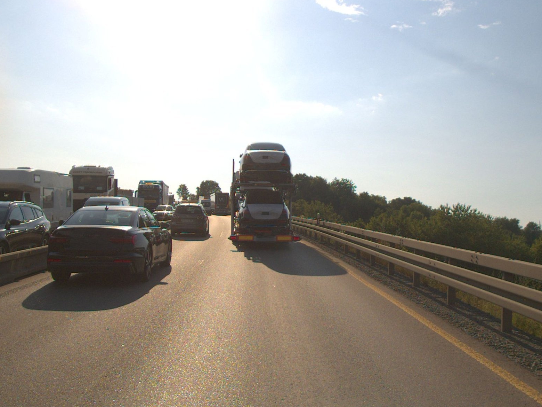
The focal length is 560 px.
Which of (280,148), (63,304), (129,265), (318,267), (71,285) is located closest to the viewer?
(63,304)

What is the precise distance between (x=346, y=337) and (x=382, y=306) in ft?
7.29

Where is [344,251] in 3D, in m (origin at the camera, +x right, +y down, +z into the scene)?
(2.52, 1.58, 19.39)

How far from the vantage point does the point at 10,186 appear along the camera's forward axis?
21.2 metres

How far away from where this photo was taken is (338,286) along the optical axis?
35.5 feet

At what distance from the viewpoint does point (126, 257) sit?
9736 millimetres

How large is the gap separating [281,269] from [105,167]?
23.6 meters

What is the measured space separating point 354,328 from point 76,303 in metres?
4.29

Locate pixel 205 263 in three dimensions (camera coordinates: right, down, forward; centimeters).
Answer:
(-173, 150, 1489)

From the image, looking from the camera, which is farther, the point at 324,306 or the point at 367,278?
the point at 367,278

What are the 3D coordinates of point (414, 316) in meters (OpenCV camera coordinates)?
(2.01, 1.50, 7.83)

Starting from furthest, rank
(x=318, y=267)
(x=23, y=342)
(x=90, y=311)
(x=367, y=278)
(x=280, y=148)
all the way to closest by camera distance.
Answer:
(x=280, y=148) → (x=318, y=267) → (x=367, y=278) → (x=90, y=311) → (x=23, y=342)

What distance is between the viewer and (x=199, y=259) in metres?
16.0

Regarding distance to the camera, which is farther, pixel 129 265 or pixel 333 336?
pixel 129 265

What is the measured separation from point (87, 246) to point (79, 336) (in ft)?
11.0

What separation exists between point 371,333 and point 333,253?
462 inches

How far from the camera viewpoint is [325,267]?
14.0m

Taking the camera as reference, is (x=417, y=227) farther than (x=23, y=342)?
Yes

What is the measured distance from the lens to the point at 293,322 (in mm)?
7378

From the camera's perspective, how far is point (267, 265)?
1436 cm

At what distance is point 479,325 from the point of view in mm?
7358

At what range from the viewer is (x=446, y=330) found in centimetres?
705

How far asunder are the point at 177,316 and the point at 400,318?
3085mm
